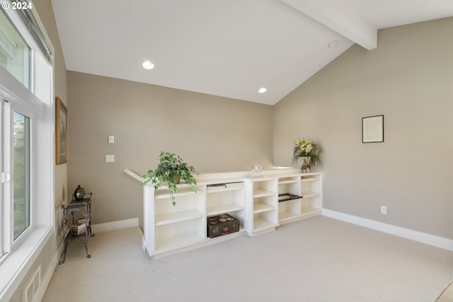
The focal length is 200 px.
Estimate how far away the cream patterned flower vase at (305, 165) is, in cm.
385.9
